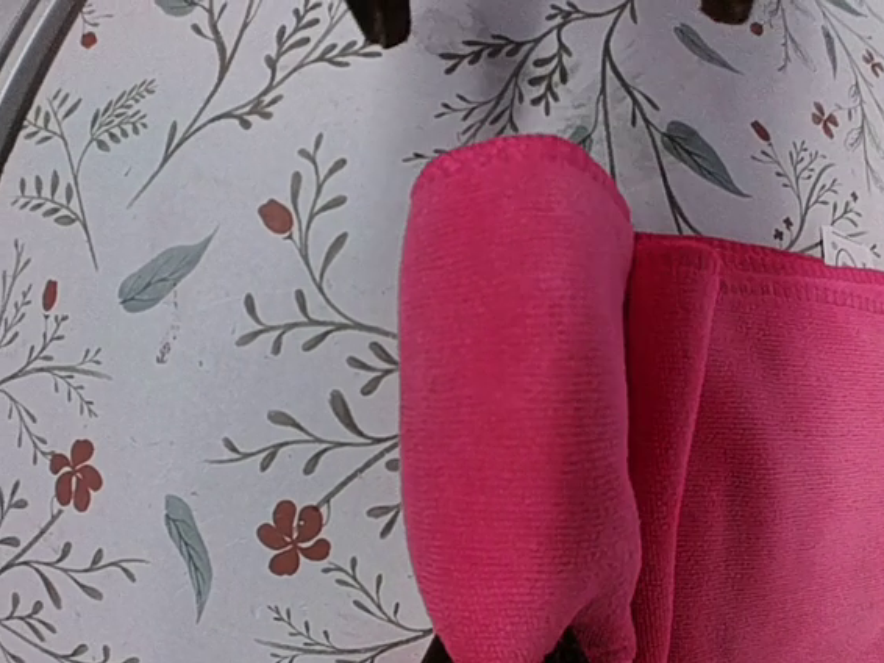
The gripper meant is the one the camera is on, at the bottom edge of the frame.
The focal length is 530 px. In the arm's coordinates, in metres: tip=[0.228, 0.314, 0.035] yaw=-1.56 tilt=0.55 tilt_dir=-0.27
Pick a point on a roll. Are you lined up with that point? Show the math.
Roll: pixel (519, 438)
Spot straight below the gripper: (484, 598)
Gap right in the picture: about -0.001 m
Gap up in the picture: about 0.041 m
Picture right, in the arm's axes = (cos(yaw), sin(yaw)) = (cos(-1.56), sin(-1.56)) = (0.011, -1.000)
Picture up, in the arm's axes = (-sin(yaw), cos(yaw)) = (1.000, 0.011)
Move = gap right * picture right + gap up * picture up = -0.001 * (0.011, -1.000) + 0.041 * (1.000, 0.011) = (0.041, 0.001) m
New position = tip + move = (0.228, 0.314) + (0.041, 0.001) = (0.269, 0.315) m
Length of the move = sqrt(0.041^2 + 0.001^2) = 0.041 m
Lined up (within 0.02 m)? 0.041 >= 0.02, so no
